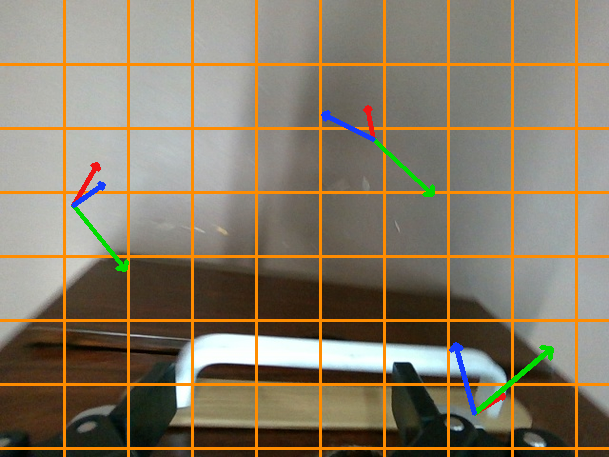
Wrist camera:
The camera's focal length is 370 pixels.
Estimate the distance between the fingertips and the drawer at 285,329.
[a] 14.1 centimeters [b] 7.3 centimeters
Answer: b
